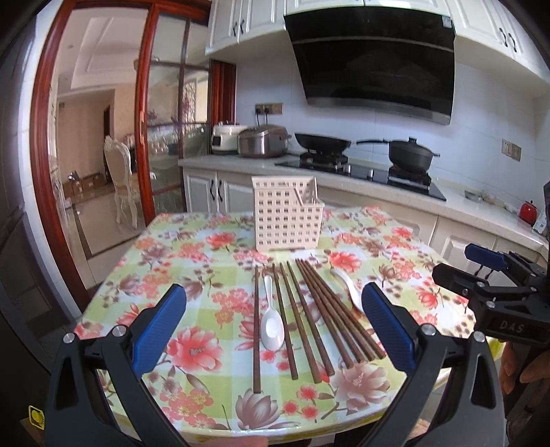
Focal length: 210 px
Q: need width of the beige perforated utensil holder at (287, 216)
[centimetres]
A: 15 cm
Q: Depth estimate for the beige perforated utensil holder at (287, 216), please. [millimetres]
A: 437 mm
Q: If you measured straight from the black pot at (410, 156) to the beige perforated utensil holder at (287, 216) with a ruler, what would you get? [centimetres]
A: 71 cm
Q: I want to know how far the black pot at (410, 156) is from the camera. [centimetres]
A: 75 cm
